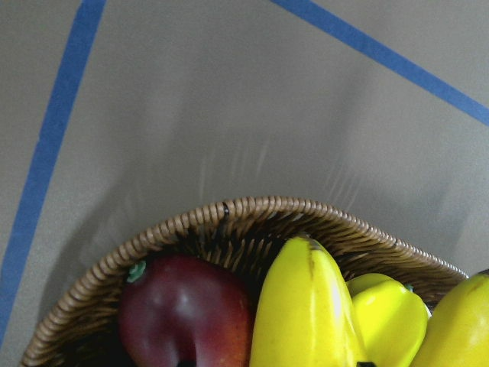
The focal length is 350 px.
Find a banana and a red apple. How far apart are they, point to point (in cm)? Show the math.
Banana: pixel (305, 306), depth ~ 14.4 cm
Red apple: pixel (183, 313), depth ~ 15.3 cm
Difference across the image ~ 5.2 cm
Depth difference = 15.3 - 14.4 = 0.9 cm
Distance = sqrt(difference across the image**2 + depth difference**2) = sqrt(5.2**2 + 0.9**2) = 5.3 cm
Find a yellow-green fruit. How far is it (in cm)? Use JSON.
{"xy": [389, 313], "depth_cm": 20.2}
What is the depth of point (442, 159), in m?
0.25
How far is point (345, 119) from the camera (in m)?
0.22
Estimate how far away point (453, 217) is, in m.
0.27
